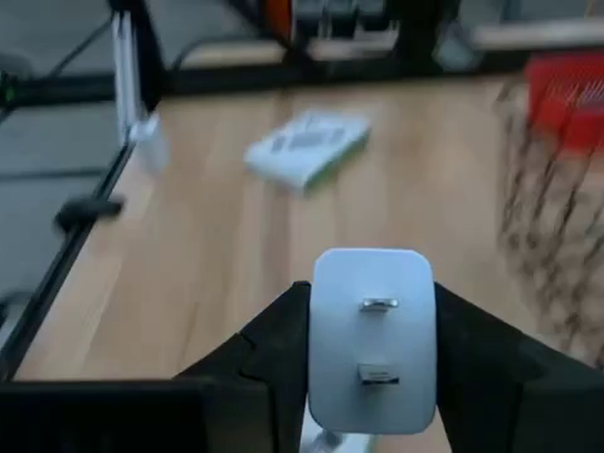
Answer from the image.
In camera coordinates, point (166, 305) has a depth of 12.4 in.
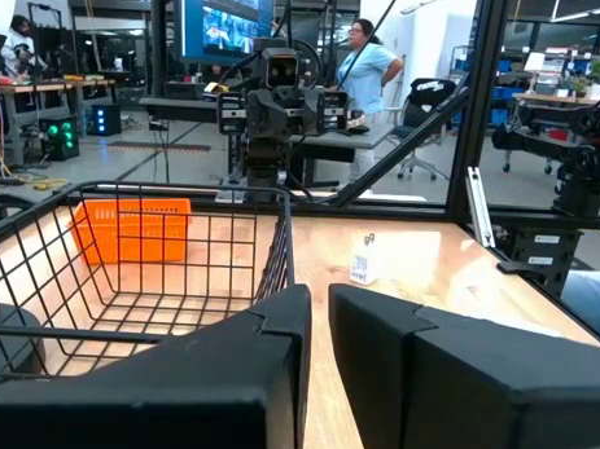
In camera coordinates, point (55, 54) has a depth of 173.8 in.
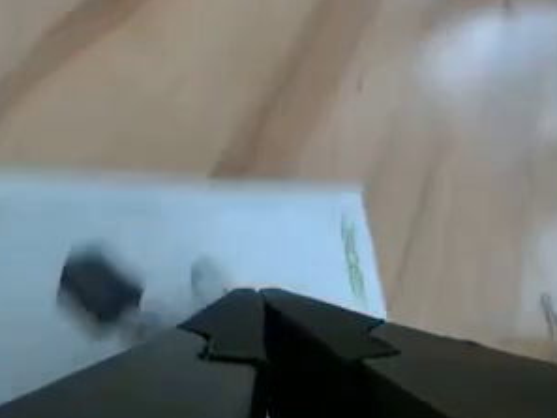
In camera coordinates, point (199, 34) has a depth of 4.9 in.
